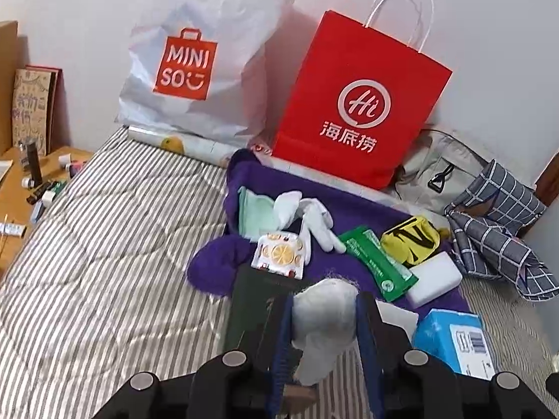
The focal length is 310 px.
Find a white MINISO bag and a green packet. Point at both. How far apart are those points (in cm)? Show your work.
White MINISO bag: pixel (213, 0), depth: about 31.5 cm
Green packet: pixel (393, 279), depth: about 40.2 cm
Gap across the image: about 45.0 cm
Depth gap = 40.2 - 31.5 = 8.7 cm
Total distance = sqrt(gap across the image^2 + depth gap^2) = sqrt(45.0^2 + 8.7^2) = 45.8 cm
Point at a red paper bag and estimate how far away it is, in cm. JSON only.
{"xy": [365, 92], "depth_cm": 45.3}
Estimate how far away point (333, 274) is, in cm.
39.3
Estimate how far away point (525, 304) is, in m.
0.547
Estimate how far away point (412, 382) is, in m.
0.069
